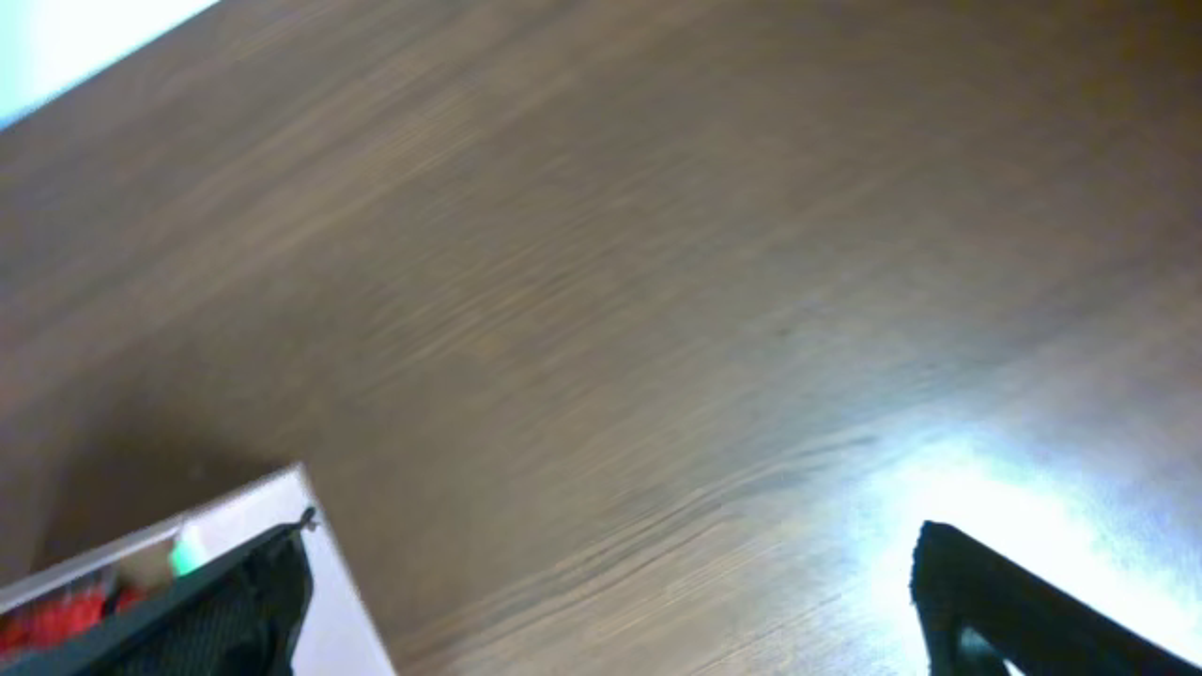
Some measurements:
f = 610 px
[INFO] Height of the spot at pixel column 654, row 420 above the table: 0.0 centimetres
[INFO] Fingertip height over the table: 27.3 centimetres
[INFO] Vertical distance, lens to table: 36.7 centimetres
